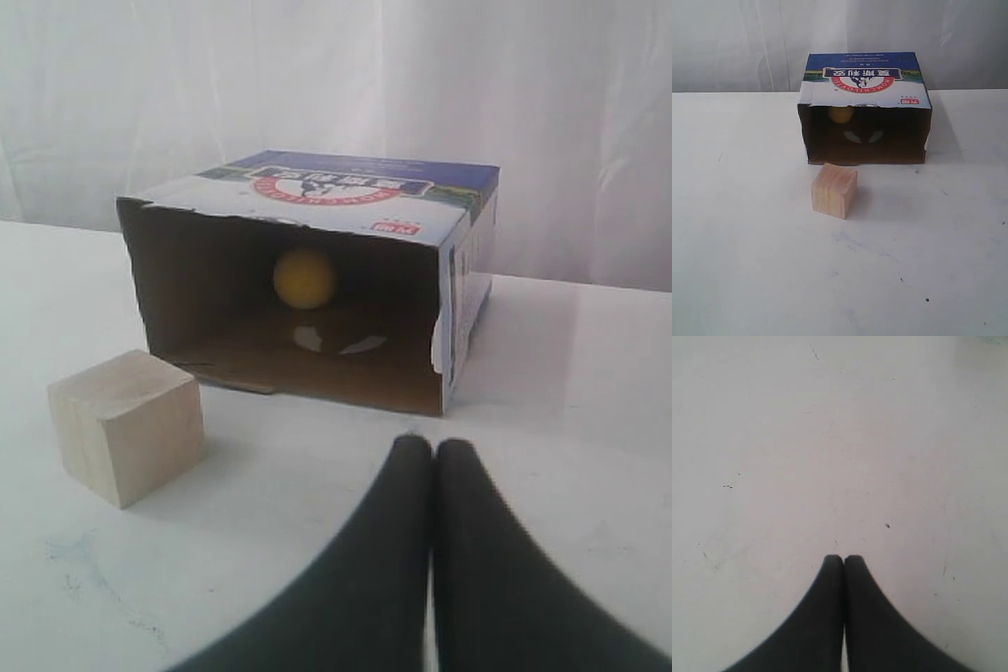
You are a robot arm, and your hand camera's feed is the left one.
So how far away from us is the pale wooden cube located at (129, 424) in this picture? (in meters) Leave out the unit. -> 0.395
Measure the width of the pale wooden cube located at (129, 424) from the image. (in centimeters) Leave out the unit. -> 8.9
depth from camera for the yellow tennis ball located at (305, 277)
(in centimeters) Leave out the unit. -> 65.5
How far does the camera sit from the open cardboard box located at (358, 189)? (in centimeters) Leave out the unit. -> 55.9
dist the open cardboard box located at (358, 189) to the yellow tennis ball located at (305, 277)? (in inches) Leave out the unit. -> 5.2
